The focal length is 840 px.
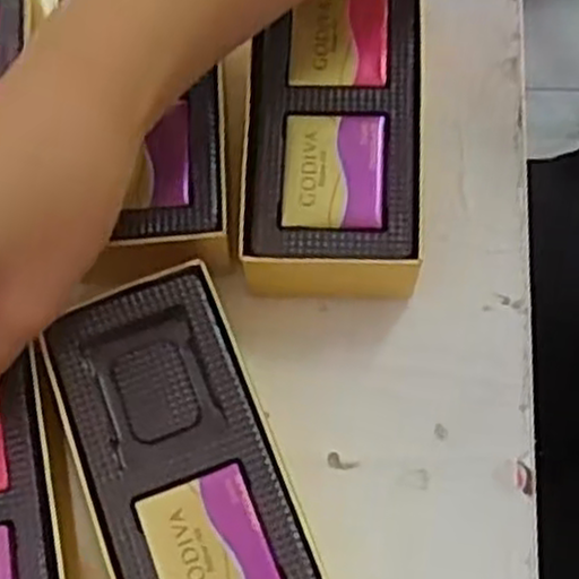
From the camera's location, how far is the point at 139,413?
24.9 cm

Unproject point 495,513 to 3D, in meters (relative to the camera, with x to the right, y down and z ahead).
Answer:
(0.063, 0.069, 0.259)

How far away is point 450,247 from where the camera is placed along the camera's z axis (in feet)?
0.955

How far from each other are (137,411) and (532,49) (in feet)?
3.557

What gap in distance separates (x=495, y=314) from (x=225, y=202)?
97mm

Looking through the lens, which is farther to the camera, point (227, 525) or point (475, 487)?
point (475, 487)

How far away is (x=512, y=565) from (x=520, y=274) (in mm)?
94

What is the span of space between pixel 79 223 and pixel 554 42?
1.108 metres

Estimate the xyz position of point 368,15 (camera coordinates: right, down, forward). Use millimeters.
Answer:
(26, -91, 289)

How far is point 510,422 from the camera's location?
26.9 cm

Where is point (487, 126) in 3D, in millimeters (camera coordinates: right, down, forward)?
(71, -59, 314)

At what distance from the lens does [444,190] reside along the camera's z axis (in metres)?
0.303

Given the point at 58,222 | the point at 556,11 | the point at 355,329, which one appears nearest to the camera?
the point at 58,222

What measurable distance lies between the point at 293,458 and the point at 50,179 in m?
0.115

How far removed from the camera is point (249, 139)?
0.269 metres

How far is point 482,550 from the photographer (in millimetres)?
255

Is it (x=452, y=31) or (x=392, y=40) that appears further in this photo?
(x=452, y=31)

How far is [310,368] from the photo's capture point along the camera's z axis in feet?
0.909

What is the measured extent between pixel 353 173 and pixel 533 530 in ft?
0.401

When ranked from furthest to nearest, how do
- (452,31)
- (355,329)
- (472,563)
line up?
(452,31) → (355,329) → (472,563)

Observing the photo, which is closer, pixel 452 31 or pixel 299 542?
pixel 299 542

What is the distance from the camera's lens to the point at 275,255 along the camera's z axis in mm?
258

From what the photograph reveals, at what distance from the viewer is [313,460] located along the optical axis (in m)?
0.265
